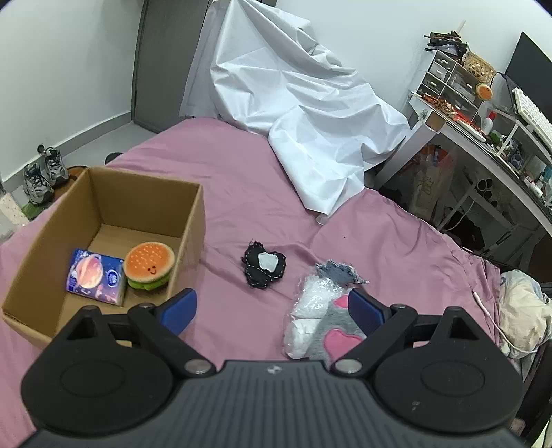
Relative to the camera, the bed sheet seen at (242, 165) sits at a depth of 0.46 m.
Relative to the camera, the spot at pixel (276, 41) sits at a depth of 0.58 m.
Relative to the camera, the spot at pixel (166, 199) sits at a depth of 0.27 m.
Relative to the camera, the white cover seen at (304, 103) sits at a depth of 0.64 m.
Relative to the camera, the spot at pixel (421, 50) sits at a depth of 0.62 m.
